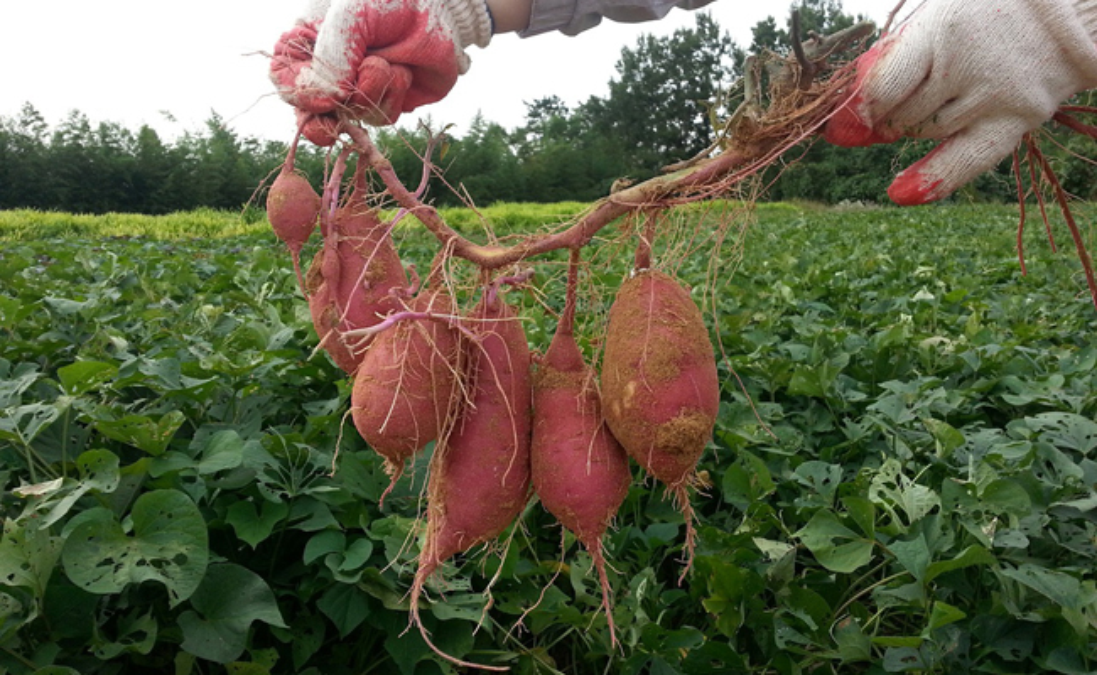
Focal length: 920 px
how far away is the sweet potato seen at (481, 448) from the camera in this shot 57.2 cm
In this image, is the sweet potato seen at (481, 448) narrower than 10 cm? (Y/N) Y
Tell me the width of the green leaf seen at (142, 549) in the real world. 9.2 cm
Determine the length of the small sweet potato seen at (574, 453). 20.7 cm
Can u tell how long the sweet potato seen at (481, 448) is 22.1 cm
